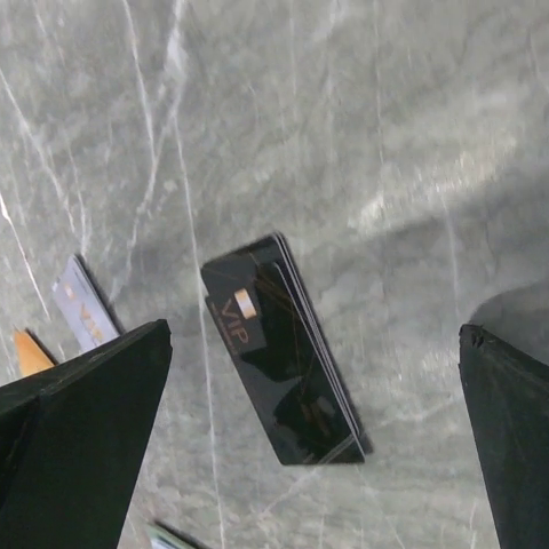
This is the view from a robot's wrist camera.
(1) If a depth map placed the black card @ <295, 391> at the distance where the silvery-white card @ <73, 292> really is, would the mapped distance for the black card @ <295, 391> be too low or too high?
Solution: Too high
(2) If the black card @ <295, 391> were mistakenly moved to exactly where the silvery-white card @ <73, 292> is, would it shift to the left or right?
Solution: Left
(3) Would it be wrong to deny that the black card @ <295, 391> is to the left of the silvery-white card @ <73, 292>, from the camera's perspective?
Solution: No
(4) Counting pixel rows from the top of the image, which of the silvery-white card @ <73, 292> or the black card @ <295, 391> has the higher row index?
Solution: The black card
